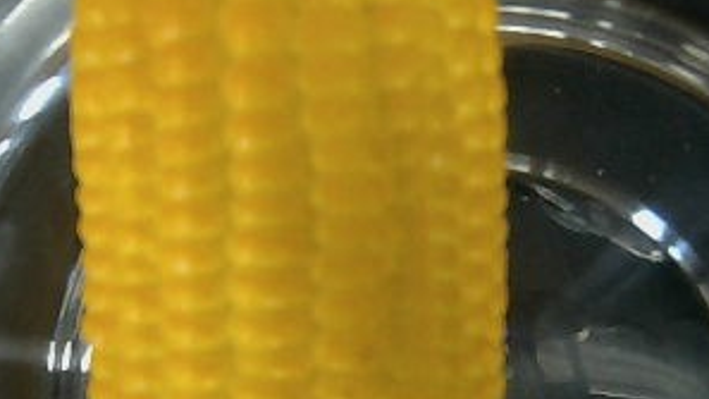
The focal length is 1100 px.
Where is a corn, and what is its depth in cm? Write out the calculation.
Pixel: (287, 77)
Endpoints: (89, 339), (500, 339)
Size in the image = 500 - 89 = 411 px
True size ≈ 4.3 cm
Depth = focal length · true size / size in the image = 1100 · 4.3 / 411 = 11.5 cm
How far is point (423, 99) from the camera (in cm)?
10.9
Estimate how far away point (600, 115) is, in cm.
25.7
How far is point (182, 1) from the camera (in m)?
0.108
